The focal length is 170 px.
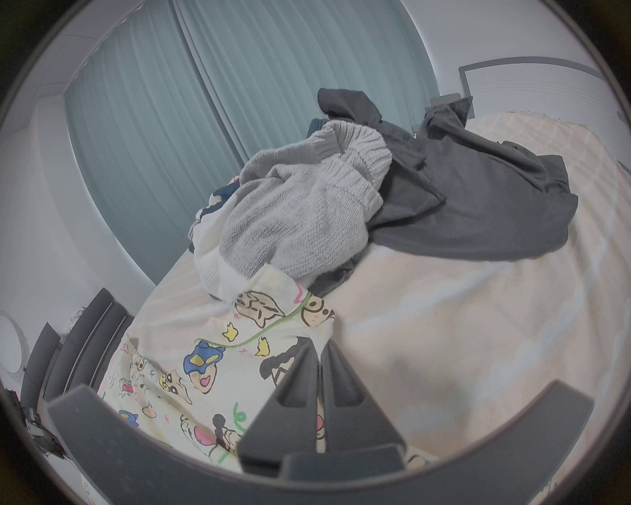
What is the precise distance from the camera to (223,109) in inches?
33.25

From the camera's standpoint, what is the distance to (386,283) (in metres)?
0.144

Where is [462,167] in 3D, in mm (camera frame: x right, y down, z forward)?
(157, -91, 134)

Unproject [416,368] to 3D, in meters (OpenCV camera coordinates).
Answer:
(0.062, 0.071, 0.082)

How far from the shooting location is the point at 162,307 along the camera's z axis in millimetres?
296

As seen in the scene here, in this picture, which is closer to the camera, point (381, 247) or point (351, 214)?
point (351, 214)

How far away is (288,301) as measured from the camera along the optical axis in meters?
0.119

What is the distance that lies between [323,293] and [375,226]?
0.101 metres

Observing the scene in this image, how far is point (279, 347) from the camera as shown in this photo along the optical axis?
0.362 ft

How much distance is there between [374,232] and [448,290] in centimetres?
10.1

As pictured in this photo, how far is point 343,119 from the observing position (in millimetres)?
207

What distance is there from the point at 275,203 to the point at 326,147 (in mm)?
90

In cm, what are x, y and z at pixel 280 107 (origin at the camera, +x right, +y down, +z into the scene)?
(-22.8, -96.4, 91.3)

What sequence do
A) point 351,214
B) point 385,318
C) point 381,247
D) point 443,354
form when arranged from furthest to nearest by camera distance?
point 381,247
point 351,214
point 385,318
point 443,354

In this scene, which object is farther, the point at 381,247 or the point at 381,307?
the point at 381,247

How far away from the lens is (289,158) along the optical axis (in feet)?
0.676

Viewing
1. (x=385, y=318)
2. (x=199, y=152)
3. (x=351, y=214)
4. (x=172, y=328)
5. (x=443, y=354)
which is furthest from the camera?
(x=199, y=152)

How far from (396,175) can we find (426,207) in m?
0.049

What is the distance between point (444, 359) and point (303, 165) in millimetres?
234

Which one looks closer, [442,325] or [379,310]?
[442,325]

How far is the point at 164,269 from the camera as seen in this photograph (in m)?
1.447

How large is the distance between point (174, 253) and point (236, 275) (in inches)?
71.44

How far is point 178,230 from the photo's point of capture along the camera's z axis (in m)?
1.277
